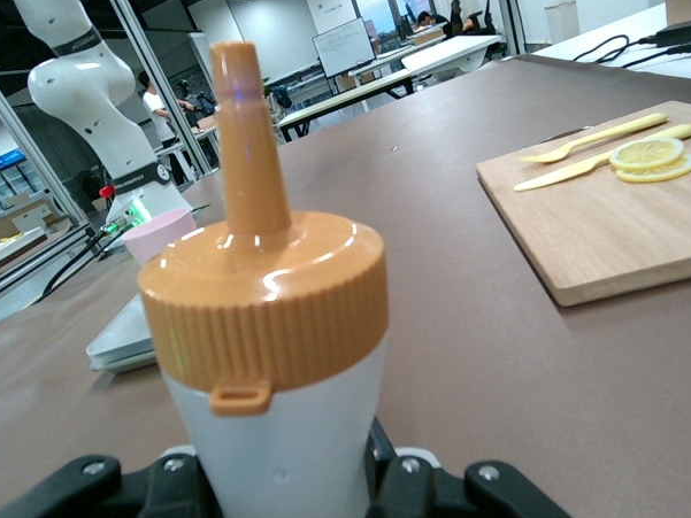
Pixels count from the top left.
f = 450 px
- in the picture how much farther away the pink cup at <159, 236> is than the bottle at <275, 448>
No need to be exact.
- 0.35 m farther.
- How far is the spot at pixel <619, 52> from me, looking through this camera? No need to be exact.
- The spot at pixel <619, 52> sits about 0.98 m away.
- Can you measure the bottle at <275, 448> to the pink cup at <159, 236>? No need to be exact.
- I get 0.39 m.
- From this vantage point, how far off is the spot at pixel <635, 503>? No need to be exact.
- 0.18 m, roughly.
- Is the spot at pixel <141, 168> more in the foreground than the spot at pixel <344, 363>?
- No.
